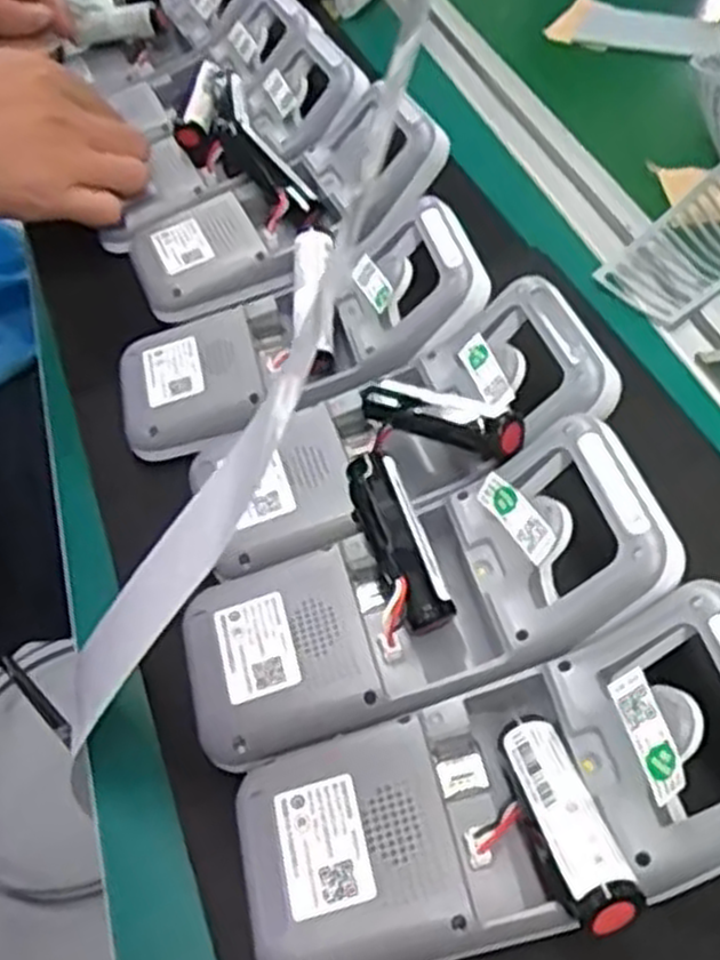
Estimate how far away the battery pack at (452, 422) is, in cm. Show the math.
Endpoints: (361, 398), (524, 442)
Physical size ≈ 6.5 cm
Size in pixels = √((524 − 361)² + (442 − 398)²) = 169 px
Focal length ≈ 890 px
Distance = focal length × physical size ÷ size in pixels = 890 × 6.5 ÷ 169 = 34.2 cm
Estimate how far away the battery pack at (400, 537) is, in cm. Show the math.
Endpoints: (358, 455), (423, 634)
Physical size ≈ 6.8 cm
Size in pixels = √((423 − 358)² + (634 − 455)²) = 190 px
Distance = focal length × physical size ÷ size in pixels = 890 × 6.8 ÷ 190 = 31.9 cm
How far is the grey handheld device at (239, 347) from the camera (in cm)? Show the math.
Endpoints: (123, 429), (476, 253)
Physical size ≈ 17.8 cm
Size in pixels = √((476 − 123)² + (429 − 253)²) = 394 px
Distance = focal length × physical size ÷ size in pixels = 890 × 17.8 ÷ 394 = 40.2 cm
